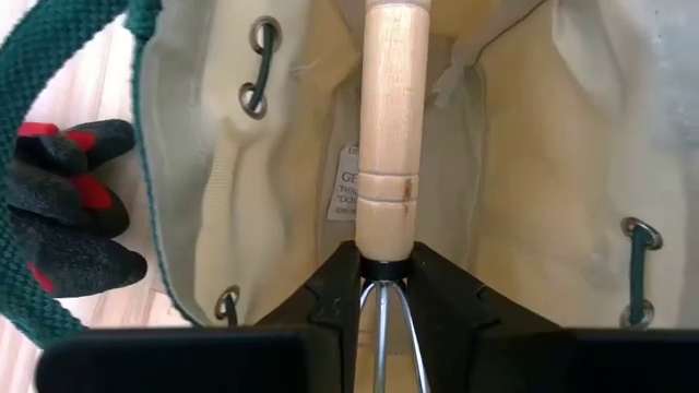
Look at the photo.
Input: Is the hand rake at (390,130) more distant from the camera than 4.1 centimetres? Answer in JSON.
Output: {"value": true}
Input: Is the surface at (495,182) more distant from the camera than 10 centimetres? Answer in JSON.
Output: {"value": true}
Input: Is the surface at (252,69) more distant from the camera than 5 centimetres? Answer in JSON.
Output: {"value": true}
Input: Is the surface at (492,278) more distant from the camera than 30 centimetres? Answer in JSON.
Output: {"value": false}
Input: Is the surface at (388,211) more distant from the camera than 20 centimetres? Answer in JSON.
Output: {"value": false}
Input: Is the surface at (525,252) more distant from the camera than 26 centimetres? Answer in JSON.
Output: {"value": false}
